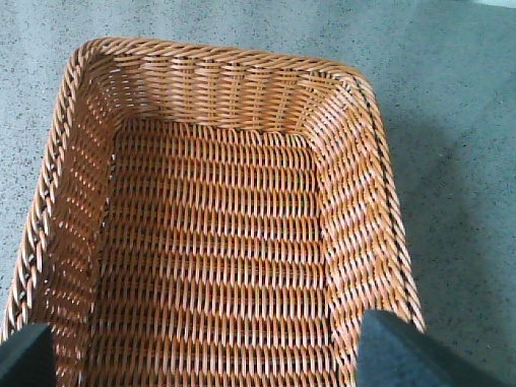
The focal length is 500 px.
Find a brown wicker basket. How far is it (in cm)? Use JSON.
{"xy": [212, 241], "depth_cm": 37.7}
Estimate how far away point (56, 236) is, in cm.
31.3
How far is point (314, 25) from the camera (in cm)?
54.9
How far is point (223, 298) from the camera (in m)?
0.354
